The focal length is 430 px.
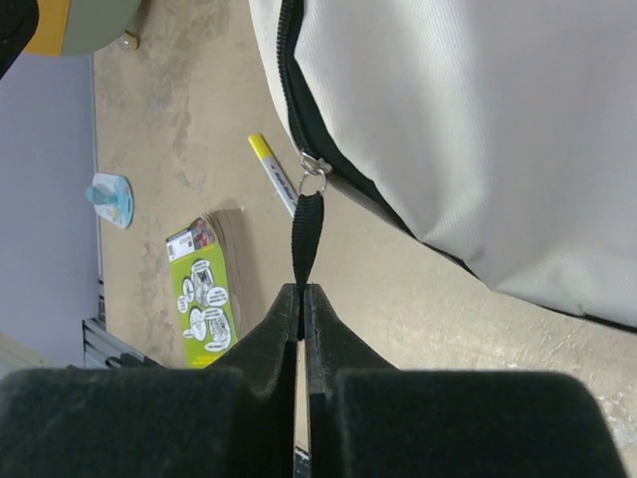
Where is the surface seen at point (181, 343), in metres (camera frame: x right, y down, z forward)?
(-0.178, 0.135, 0.553)

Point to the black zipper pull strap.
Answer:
[306,239]

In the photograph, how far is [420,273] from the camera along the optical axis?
0.999 feet

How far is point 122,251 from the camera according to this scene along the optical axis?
66.8cm

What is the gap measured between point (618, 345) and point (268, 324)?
0.693 feet

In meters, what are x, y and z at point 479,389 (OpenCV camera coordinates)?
(0.013, 0.012, 0.034)

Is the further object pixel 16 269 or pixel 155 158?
pixel 16 269

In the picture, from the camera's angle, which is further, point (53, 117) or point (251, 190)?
point (53, 117)

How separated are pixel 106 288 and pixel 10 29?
1.820ft

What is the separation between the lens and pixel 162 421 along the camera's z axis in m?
0.032

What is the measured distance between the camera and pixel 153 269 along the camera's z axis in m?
0.596

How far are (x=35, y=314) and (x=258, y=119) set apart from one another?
61.0cm

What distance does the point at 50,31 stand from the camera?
0.496 meters

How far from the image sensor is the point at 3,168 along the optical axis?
696 mm

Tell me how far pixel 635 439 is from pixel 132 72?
0.660 m

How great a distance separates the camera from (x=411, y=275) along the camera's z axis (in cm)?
31.0

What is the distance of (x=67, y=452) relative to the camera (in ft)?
0.098

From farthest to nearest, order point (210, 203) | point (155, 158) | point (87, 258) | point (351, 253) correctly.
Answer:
point (87, 258) → point (155, 158) → point (210, 203) → point (351, 253)
